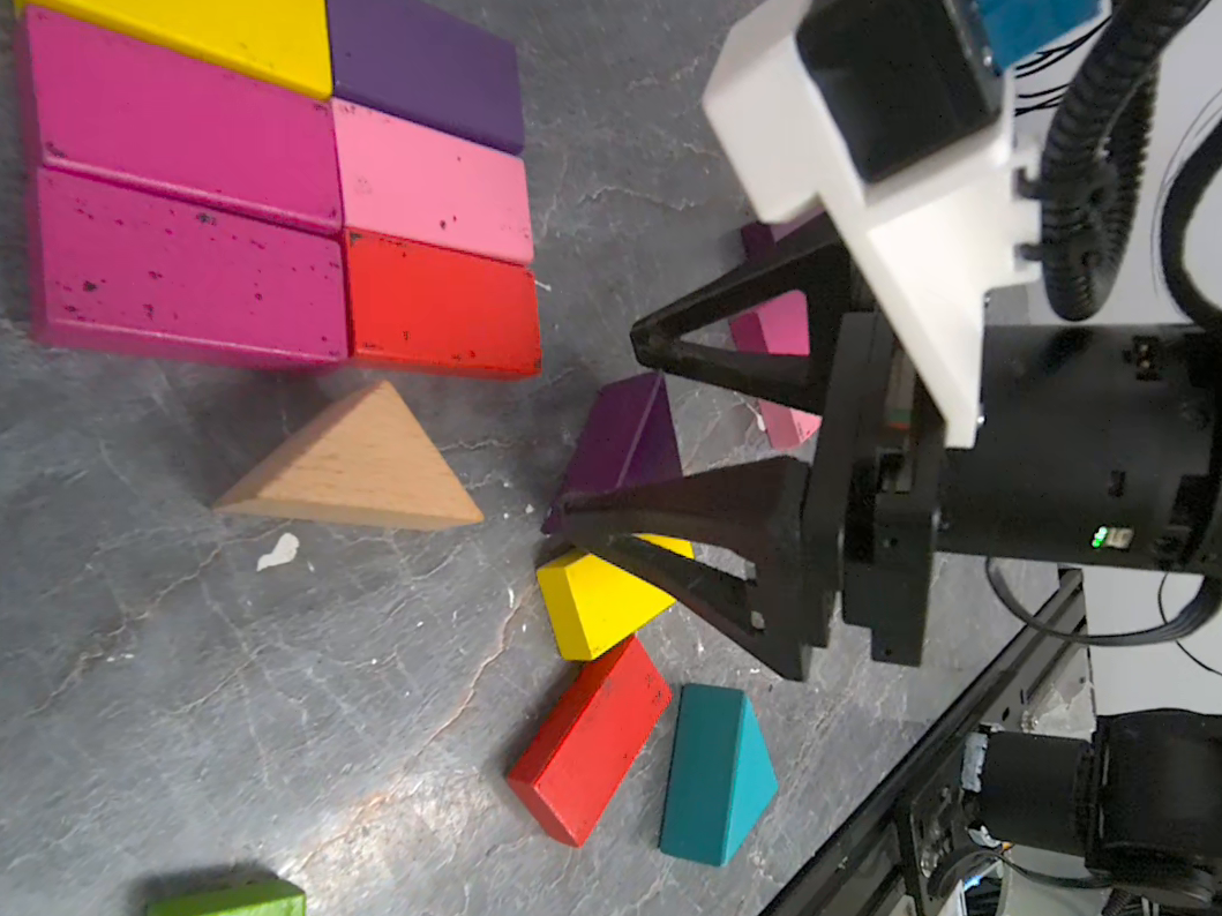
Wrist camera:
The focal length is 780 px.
To pick up the pink brick located at (436, 189), how wide is it across, in m?

Approximately 0.030 m

What's the depth to the pink brick located at (436, 189), in m?

Approximately 0.208 m

